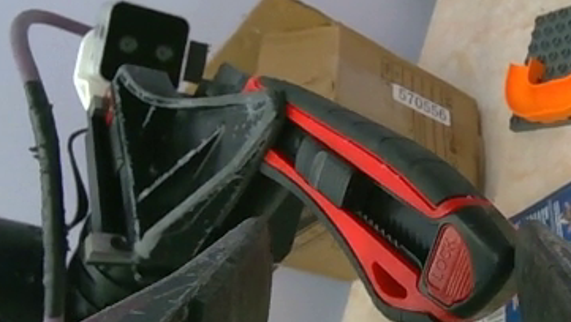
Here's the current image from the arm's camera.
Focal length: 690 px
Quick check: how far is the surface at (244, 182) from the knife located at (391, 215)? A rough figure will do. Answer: approx 8cm
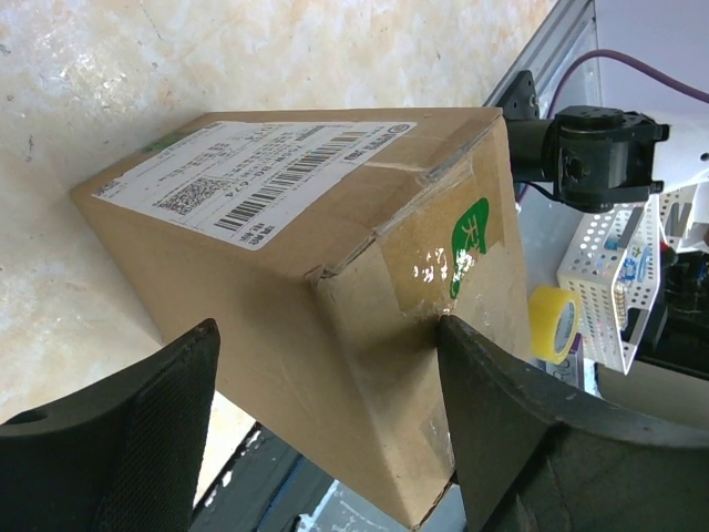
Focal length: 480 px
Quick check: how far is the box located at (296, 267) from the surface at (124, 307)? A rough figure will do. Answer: approx 18cm
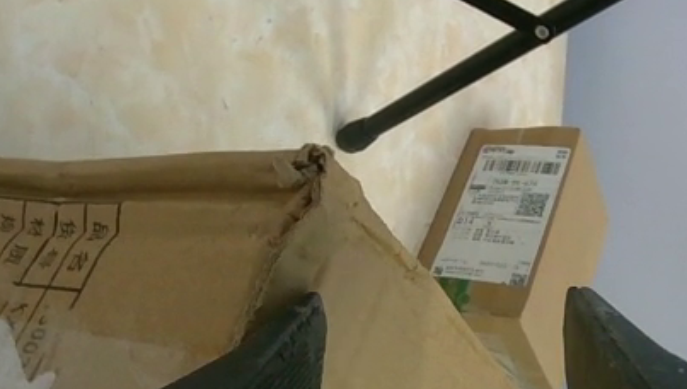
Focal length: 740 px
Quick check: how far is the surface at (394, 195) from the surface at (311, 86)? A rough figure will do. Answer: approx 12cm
